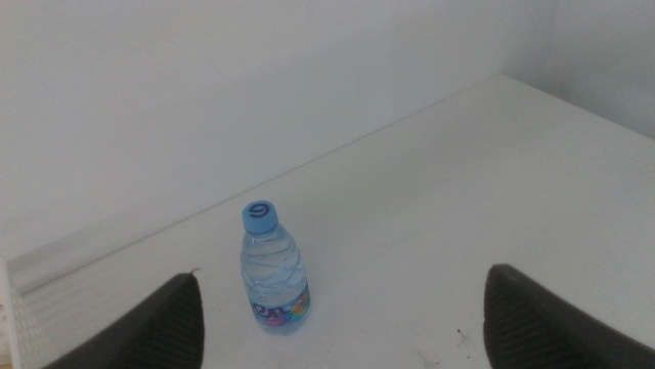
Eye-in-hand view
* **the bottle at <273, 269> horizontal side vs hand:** left
